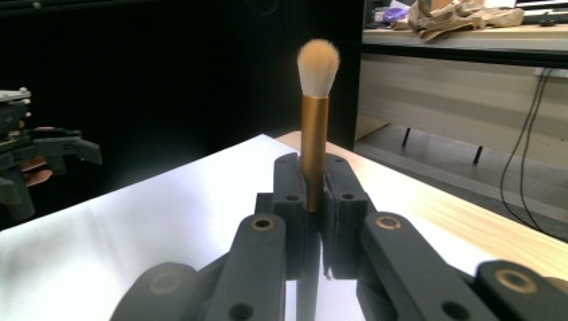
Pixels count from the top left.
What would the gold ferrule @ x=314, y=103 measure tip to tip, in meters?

0.034 m.

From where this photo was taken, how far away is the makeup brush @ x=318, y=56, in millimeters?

77 mm.

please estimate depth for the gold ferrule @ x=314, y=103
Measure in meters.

0.080 m.

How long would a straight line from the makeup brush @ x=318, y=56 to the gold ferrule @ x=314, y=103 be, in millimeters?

12 mm.

